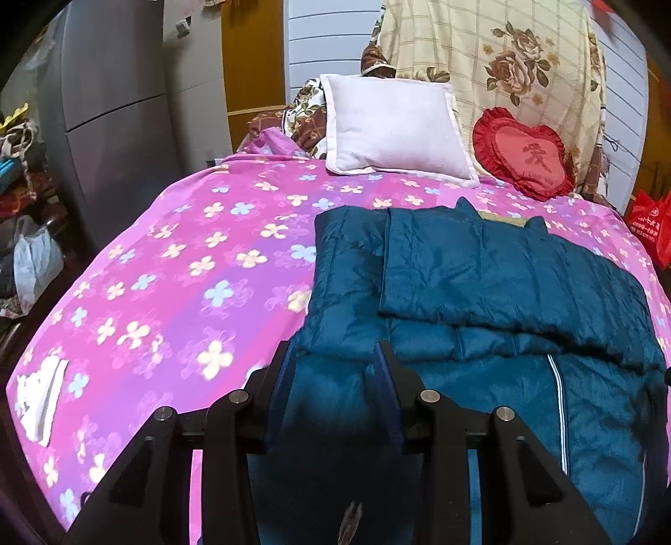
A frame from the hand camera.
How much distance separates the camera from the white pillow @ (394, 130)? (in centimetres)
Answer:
55.7 cm.
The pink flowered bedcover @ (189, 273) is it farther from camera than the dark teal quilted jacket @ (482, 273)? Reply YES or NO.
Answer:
YES.
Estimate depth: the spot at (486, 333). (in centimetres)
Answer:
18.9 cm.
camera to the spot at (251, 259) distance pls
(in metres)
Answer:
0.329 m.
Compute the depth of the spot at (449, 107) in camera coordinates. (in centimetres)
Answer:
60.8 cm.
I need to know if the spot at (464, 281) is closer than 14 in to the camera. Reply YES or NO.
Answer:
YES.
